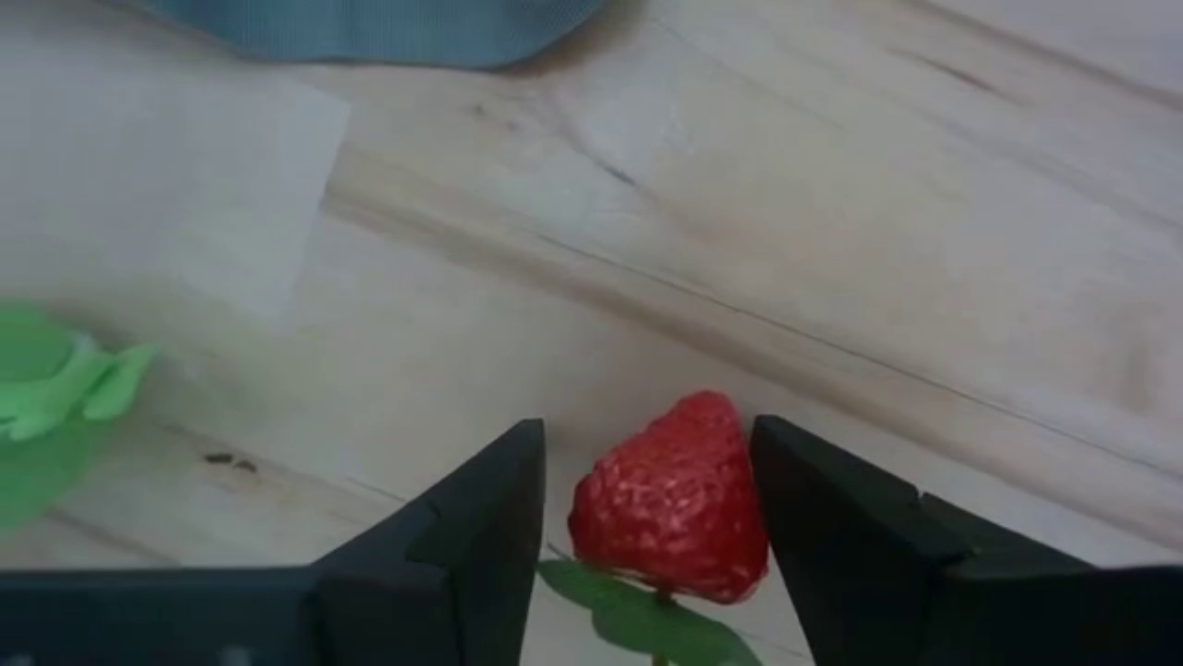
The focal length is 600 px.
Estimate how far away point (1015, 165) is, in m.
0.105
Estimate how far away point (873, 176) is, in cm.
10.6
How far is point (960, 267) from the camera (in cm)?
10.6
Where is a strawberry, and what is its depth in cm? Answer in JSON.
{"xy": [668, 526], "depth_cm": 9.2}
